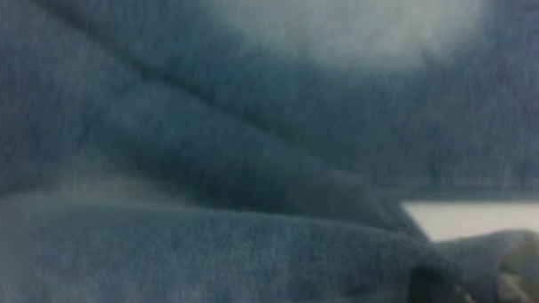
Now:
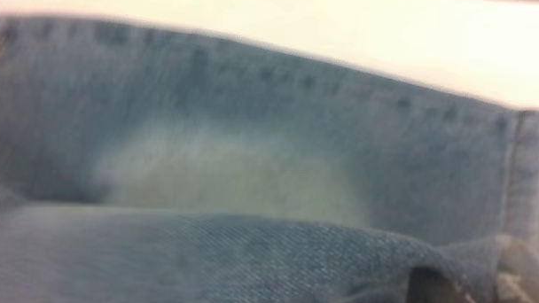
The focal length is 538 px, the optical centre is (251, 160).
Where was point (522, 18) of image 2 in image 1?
out of view
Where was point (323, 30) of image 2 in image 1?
out of view
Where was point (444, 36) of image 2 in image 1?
out of view
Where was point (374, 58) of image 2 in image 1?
out of view
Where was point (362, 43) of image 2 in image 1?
out of view
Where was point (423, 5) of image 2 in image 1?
out of view
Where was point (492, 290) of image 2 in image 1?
on the gripper
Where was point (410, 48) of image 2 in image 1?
out of view
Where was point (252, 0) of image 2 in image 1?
out of view
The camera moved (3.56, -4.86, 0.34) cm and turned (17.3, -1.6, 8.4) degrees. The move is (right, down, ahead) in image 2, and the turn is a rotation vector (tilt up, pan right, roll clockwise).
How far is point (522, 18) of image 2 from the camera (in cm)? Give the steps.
Same point in image 1: out of view, so can't triangulate
Estimated depth ~ 38.7 cm
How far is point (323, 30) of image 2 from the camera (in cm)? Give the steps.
Same point in image 1: out of view, so can't triangulate
Estimated depth ~ 40.8 cm
